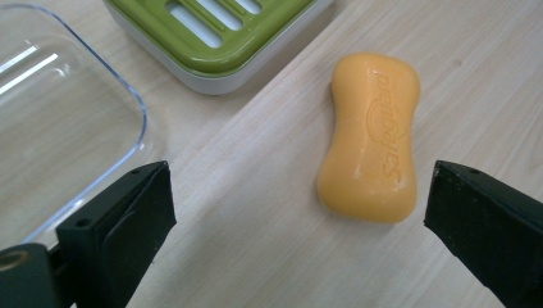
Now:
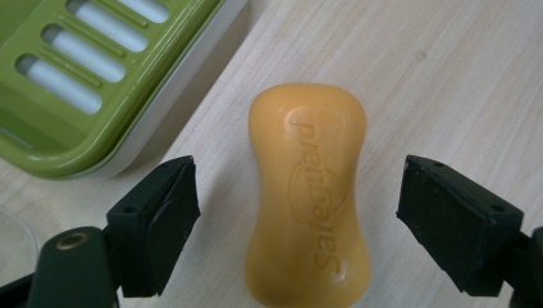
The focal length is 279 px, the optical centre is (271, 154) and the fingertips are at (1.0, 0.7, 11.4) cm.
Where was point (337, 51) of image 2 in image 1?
[395, 48]
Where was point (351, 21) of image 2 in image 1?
[407, 29]
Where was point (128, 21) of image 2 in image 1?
out of view
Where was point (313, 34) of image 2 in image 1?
[378, 32]
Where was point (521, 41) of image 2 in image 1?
[533, 68]
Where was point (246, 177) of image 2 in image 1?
[318, 122]
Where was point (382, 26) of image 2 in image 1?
[429, 37]
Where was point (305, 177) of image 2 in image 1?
[380, 110]
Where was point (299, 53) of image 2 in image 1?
[367, 43]
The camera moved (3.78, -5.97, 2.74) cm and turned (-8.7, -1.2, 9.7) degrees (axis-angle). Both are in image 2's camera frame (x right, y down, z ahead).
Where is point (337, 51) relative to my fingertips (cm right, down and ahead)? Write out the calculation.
Same point in image 1: (395, 48)
Lens distortion: small
Corrected for the turn = (395, 48) rotated by (8.7, 1.2, -9.7) degrees = (387, -27)
Disparity in y = -27 - 51 = -78 px
Pixels from centre = -27 - 154 = -181 px
Depth = (focal length × move down - pixels from centre × move ahead) / disparity = (279 × (-5.97) - (-181) × 2.74) / (-78) = (-1665.63 - (-495.94)) / (-78) = -1169.69 / (-78) = 15.0 cm
Right of the camera = (x - centre x) × depth / focal length = (337 - 271) × 15.0 / 279 = 3.5 cm
Down from the camera = (y - centre y) × depth / focal length = (51 - 154) × 15.0 / 279 = -5.5 cm
From the fingertips = (right, down, depth) - fingertips = (3.5, -5.5, 15.0) - (1.0, 0.7, 11.4) = (2.5, -6.2, 3.6) cm
Would the fingertips close on that exact spot? no
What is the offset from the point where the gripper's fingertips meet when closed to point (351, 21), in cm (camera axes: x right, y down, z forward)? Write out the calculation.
Same point in image 1: (407, 29)
Lens distortion: small
Corrected for the turn = (407, 29) rotated by (8.7, 1.2, -9.7) degrees = (398, -52)
Disparity in y = -52 - 21 = -73 px
Pixels from centre = -52 - 154 = -206 px
Depth = (focal length × move down - pixels from centre × move ahead) / disparity = (279 × (-5.97) - (-206) × 2.74) / (-73) = (-1665.63 - (-564.44)) / (-73) = -1101.19 / (-73) = 15.1 cm
Right of the camera = (x - centre x) × depth / focal length = (351 - 271) × 15.1 / 279 = 4.3 cm
Down from the camera = (y - centre y) × depth / focal length = (21 - 154) × 15.1 / 279 = -7.2 cm
From the fingertips = (right, down, depth) - fingertips = (4.3, -7.2, 15.1) - (1.0, 0.7, 11.4) = (3.3, -7.9, 3.7) cm
Would the fingertips close on that exact spot? no
